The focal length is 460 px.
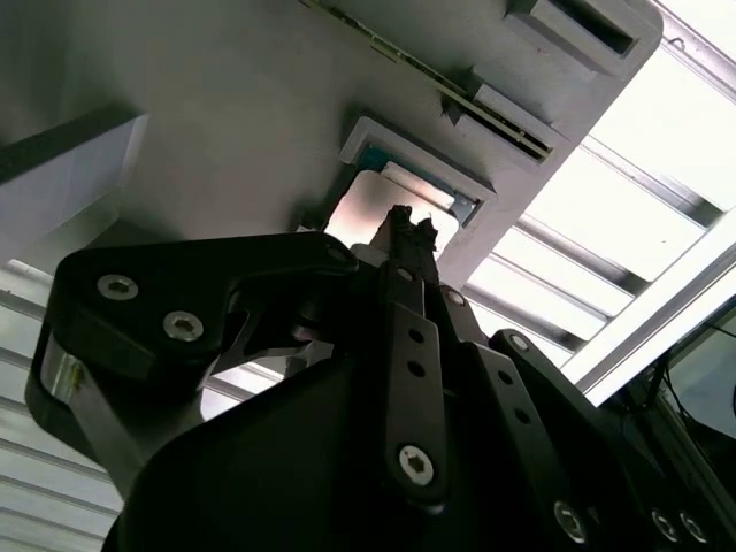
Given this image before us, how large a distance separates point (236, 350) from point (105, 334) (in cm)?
3.5

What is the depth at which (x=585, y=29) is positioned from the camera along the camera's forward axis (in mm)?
127

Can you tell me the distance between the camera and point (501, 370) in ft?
0.316

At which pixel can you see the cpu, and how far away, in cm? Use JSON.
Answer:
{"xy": [366, 209], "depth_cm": 16.7}

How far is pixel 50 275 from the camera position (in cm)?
21.4

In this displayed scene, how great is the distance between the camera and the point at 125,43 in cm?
15.4

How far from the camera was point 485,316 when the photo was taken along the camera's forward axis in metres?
0.217

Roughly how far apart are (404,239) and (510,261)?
7.3cm

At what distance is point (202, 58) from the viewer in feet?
0.510

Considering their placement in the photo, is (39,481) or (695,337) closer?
(39,481)

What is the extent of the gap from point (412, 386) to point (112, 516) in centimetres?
34.5

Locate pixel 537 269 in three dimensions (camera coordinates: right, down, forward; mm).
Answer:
(76, -2, 203)

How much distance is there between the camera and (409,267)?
12.5 cm

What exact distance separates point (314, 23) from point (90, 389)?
0.129 meters

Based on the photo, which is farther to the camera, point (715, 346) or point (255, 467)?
point (715, 346)

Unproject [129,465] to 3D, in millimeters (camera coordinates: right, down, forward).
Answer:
(-34, 27, 65)

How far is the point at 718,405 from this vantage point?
121.7 centimetres

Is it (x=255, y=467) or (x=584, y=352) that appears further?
(x=584, y=352)
